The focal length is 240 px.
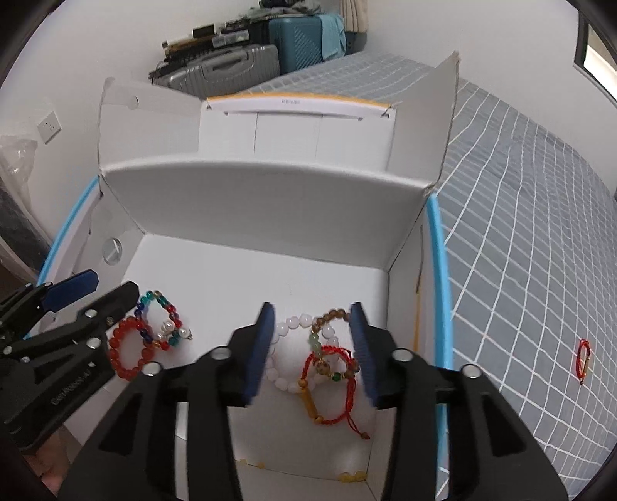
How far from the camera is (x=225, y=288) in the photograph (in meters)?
0.237

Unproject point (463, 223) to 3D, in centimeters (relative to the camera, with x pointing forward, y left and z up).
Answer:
(30.1, -22.0, 4.1)

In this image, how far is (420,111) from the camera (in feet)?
0.644

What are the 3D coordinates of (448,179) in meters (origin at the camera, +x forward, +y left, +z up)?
(0.365, -0.238, 0.129)

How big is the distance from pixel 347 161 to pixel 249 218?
217mm

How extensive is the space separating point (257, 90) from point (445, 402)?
764 millimetres

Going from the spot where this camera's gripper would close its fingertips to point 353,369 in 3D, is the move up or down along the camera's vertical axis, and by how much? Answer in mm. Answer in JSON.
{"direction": "down", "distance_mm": 67}

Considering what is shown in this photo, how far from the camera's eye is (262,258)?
0.257m

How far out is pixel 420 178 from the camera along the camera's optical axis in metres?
0.179

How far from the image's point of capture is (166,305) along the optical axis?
215 mm

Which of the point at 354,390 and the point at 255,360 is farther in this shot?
the point at 354,390

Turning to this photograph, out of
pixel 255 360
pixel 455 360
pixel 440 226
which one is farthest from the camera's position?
pixel 455 360

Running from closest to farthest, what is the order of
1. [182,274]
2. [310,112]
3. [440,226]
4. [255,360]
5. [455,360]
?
[255,360], [440,226], [455,360], [182,274], [310,112]

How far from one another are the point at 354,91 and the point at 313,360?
71.4cm

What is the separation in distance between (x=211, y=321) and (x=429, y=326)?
0.199 metres

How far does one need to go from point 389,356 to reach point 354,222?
0.132 meters

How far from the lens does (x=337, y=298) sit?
0.233 meters

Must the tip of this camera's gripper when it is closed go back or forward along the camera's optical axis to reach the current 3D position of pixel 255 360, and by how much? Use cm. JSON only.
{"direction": "back", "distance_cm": 4.9}

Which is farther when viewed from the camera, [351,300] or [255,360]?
[351,300]

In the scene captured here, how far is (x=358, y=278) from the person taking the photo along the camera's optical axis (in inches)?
9.63

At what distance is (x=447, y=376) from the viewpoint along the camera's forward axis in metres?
0.069

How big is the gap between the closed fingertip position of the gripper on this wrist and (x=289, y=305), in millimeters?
104

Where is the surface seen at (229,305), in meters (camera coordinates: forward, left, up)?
(0.227, 0.088, -0.055)

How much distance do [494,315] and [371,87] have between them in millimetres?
724

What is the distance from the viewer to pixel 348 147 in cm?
35.4

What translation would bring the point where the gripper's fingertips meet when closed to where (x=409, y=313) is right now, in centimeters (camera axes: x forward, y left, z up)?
(2.6, -6.6, -0.8)

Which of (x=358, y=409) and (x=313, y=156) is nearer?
(x=358, y=409)
